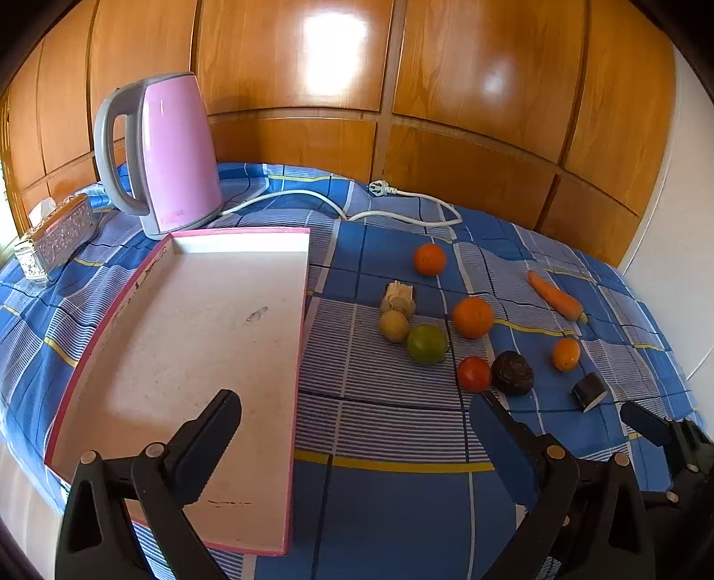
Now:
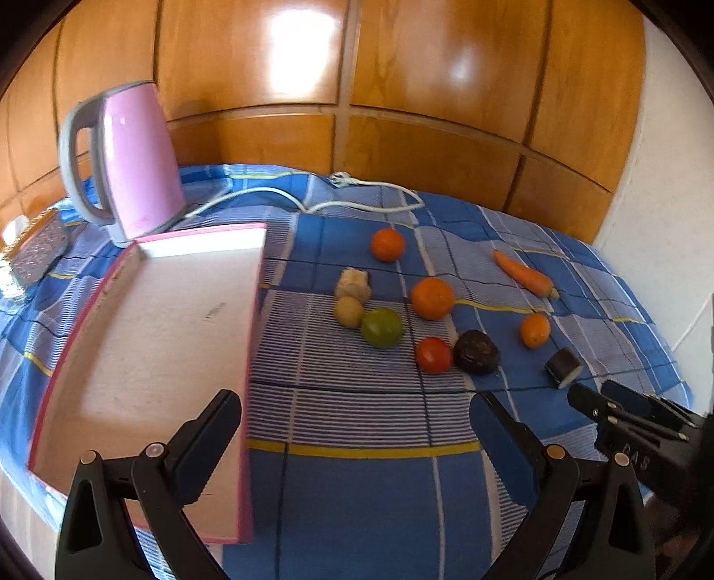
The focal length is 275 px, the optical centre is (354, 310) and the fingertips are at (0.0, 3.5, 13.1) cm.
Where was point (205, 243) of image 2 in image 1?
[245, 243]
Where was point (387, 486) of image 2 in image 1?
[425, 499]
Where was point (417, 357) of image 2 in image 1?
[457, 374]
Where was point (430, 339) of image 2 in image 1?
[471, 357]
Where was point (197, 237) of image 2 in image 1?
[237, 236]
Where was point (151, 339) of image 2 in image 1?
[186, 338]
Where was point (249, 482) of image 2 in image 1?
[291, 493]
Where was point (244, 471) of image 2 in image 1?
[290, 482]
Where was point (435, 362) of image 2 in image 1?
[475, 380]
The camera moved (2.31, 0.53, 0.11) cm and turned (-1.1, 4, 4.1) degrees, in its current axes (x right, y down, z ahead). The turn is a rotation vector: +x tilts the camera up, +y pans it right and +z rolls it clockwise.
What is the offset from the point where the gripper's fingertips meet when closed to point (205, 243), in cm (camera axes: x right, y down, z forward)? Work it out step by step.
Same point in image 1: (245, 243)
Lens distortion: too large to triangulate
Estimated depth: about 28.4 cm
Right of the camera: about -17.5 cm
Down from the camera: about -7.9 cm
Offset = (right, down, depth) - fingertips = (-17.5, -7.9, 28.4) - (0.0, 3.5, 13.1) = (-17.5, -11.4, 15.3) cm
Is that point where the fingertips would close? no
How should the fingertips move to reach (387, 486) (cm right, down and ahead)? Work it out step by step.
Same point in image 1: (425, 499)
Lens distortion: too large to triangulate
Estimated depth: about 14.3 cm
Right of the camera: about 2.1 cm
Down from the camera: about 10.8 cm
Offset = (right, down, depth) - fingertips = (2.1, 10.8, 14.3) - (0.0, 3.5, 13.1) = (2.1, 7.3, 1.2) cm
Is that point where the fingertips would close? no
